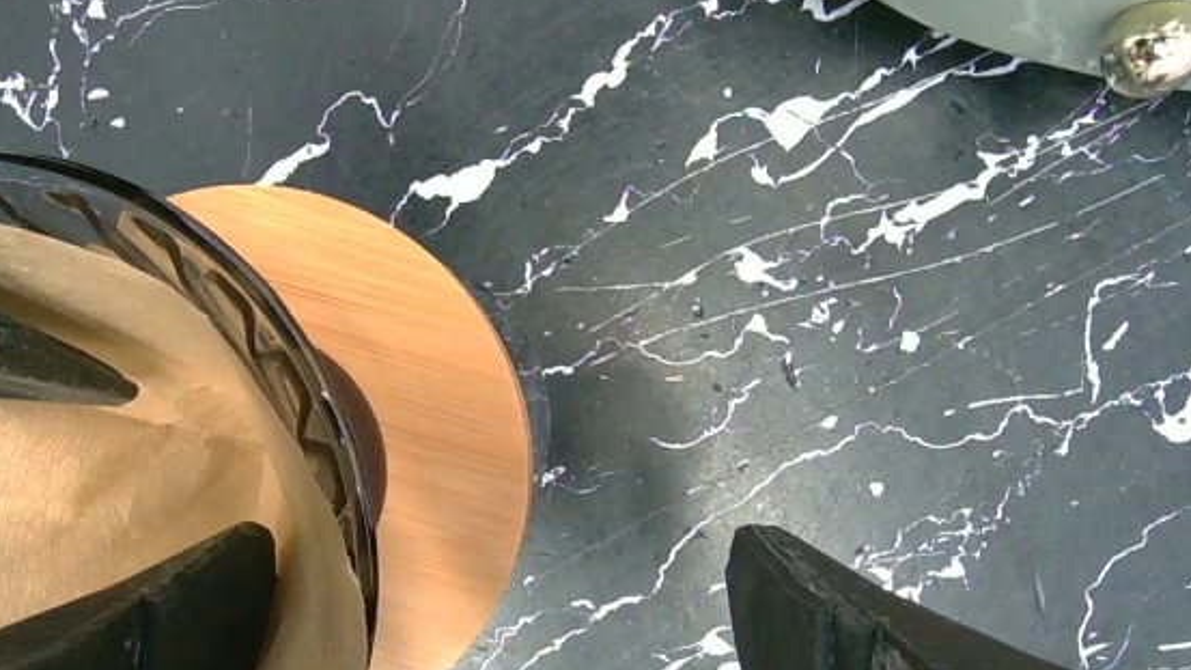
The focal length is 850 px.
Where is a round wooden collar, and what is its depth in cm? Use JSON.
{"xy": [375, 300], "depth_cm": 17.5}
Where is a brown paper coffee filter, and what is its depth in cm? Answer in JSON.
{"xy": [7, 509], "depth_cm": 13.9}
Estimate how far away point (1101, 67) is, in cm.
21.8
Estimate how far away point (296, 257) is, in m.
0.176
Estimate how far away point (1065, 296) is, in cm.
26.9
